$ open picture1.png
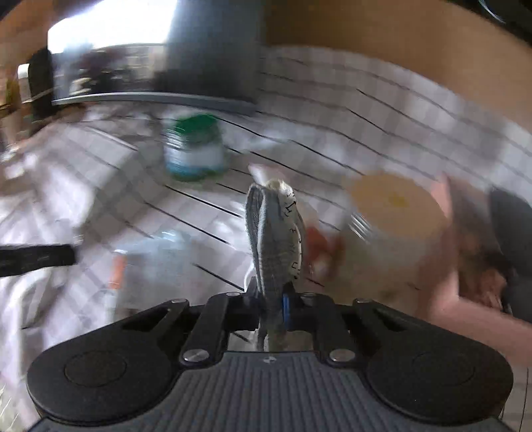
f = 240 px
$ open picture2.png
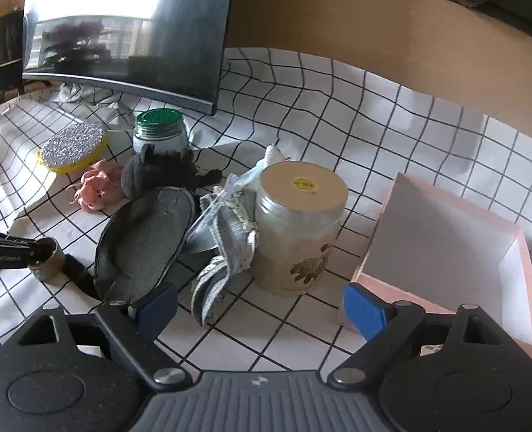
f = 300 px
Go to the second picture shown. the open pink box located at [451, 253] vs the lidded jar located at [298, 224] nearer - the lidded jar
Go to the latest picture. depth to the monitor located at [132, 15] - 36.5 cm
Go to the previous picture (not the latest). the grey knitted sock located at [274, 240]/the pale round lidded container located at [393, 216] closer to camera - the grey knitted sock
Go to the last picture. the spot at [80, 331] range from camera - 7.3 cm
